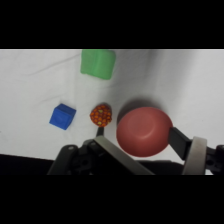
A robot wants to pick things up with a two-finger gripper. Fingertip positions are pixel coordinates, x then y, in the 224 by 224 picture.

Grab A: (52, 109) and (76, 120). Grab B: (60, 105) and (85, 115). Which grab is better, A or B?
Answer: A

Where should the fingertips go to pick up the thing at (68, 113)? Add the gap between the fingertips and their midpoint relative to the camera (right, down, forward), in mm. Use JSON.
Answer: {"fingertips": [[51, 111], [76, 121]], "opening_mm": 87, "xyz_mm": [-161, 10, 403]}

